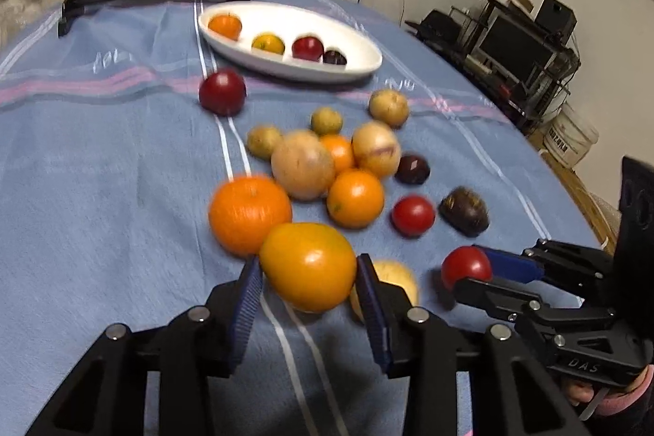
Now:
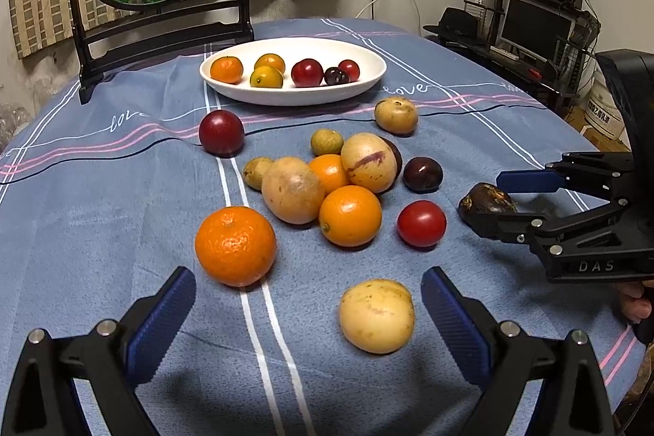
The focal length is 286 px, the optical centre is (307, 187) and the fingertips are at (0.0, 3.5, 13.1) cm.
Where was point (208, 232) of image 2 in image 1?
[230, 199]
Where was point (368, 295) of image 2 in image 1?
[389, 276]
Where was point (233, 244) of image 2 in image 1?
[257, 215]
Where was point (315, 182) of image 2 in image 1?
[331, 161]
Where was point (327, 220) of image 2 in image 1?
[339, 200]
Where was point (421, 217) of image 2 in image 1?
[415, 210]
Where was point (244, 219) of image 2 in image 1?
[266, 190]
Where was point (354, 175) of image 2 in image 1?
[367, 161]
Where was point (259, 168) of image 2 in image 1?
[268, 136]
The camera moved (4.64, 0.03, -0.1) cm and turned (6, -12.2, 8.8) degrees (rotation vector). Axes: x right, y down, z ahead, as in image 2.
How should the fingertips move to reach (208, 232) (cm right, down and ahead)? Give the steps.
Same point in image 1: (230, 199)
Lens distortion: small
Without the rotation = (230, 199) rotated by (-6, 12.2, -8.8) degrees = (297, 235)
Disparity in x = 297 - 208 = 89 px
Pixels from centre = 297 - 307 = -10 px
Depth = (focal length * move right - pixels from centre * move ahead) / disparity = (286 * 4.64 - (-10) * (-0.1)) / 89 = (1327.04 - 1) / 89 = 1326.04 / 89 = 14.9 cm
Right of the camera: about -5.4 cm
Down from the camera: about 2.5 cm
Offset = (right, down, depth) - fingertips = (-5.4, 2.5, 14.9) - (0.0, 3.5, 13.1) = (-5.4, -1.0, 1.8) cm
If I closed now, would that point be between the fingertips? no
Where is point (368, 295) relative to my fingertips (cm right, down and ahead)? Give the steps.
Same point in image 1: (389, 276)
Lens distortion: small
Without the rotation = (389, 276) rotated by (-6, 12.2, -8.8) degrees = (483, 300)
Disparity in x = 483 - 368 = 115 px
Pixels from centre = 483 - 307 = 176 px
Depth = (focal length * move right - pixels from centre * move ahead) / disparity = (286 * 4.64 - 176 * (-0.1)) / 115 = (1327.04 - (-17.6)) / 115 = 1344.64 / 115 = 11.7 cm
Right of the camera: about 2.7 cm
Down from the camera: about 4.8 cm
Offset = (right, down, depth) - fingertips = (2.7, 4.8, 11.7) - (0.0, 3.5, 13.1) = (2.7, 1.3, -1.4) cm
If I closed now, would that point be between the fingertips? maybe
